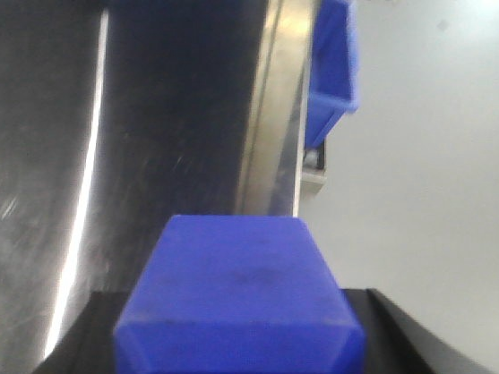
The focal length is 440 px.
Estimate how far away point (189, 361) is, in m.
0.067
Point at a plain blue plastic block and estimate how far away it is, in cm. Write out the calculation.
Position in the image: (239, 335)
Opposite edges: (118, 322), (357, 322)
Apparent size = 357 - 118 = 239 px
Real size ≈ 4.0 cm
Depth = focal length × real size / apparent size = 440 × 4.0 / 239 = 7.4 cm
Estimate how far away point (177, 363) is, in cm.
6.7
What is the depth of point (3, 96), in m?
0.364
